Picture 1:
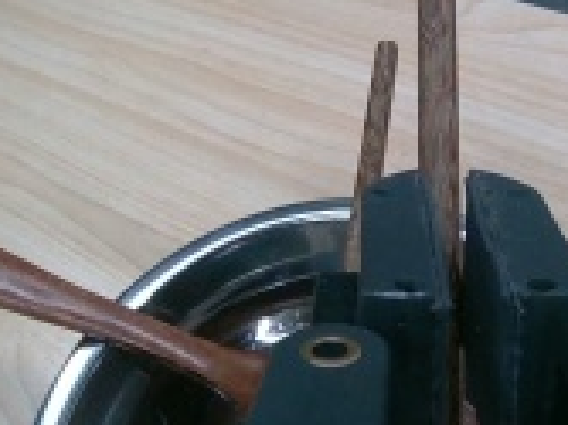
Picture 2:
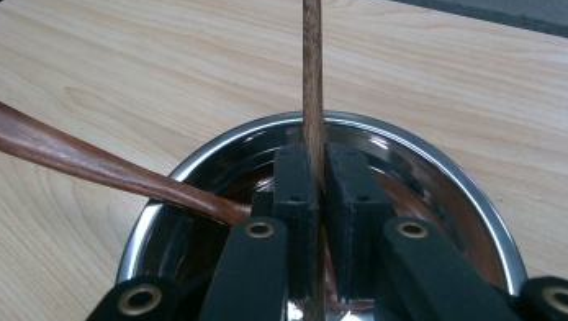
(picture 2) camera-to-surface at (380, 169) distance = 6.0 inches
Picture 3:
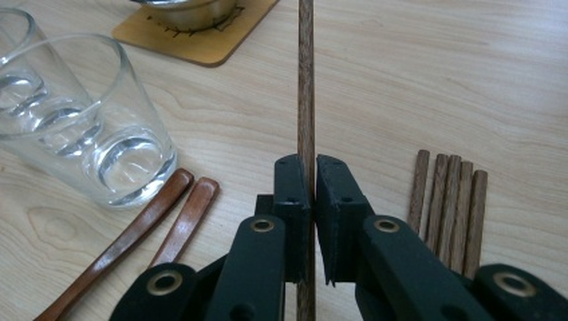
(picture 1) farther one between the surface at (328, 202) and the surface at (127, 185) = the surface at (127, 185)
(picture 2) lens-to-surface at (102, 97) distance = 9.8 inches
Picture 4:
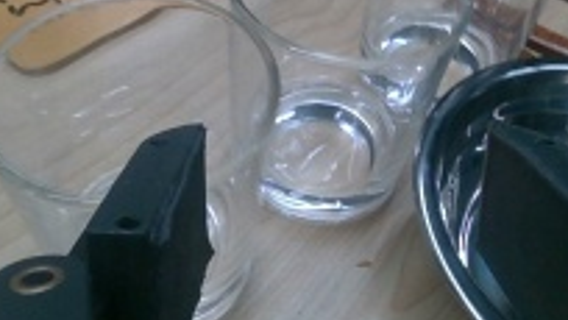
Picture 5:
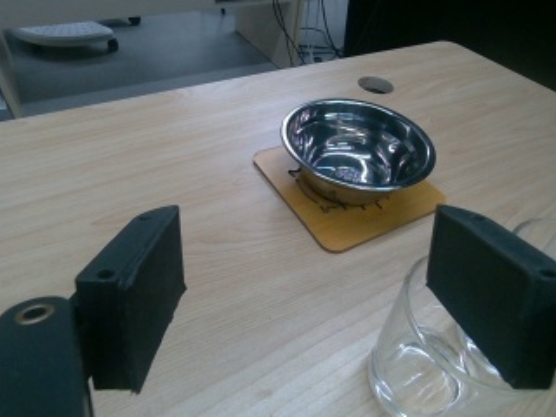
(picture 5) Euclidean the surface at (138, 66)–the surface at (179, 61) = 7.7 inches
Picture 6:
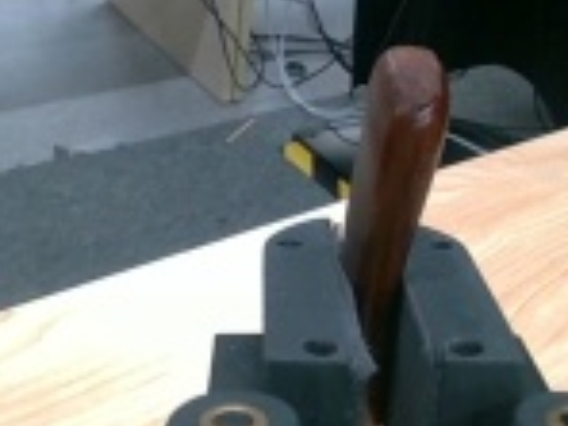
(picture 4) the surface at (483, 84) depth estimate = 8.3 inches
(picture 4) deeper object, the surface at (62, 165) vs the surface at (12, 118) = the surface at (62, 165)
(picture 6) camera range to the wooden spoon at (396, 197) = 3.4 inches
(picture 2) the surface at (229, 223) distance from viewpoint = 5.5 inches
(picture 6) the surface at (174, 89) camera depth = 68.9 inches
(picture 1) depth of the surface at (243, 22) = 13.7 inches
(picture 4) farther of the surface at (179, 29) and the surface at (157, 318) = the surface at (179, 29)
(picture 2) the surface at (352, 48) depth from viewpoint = 9.8 inches
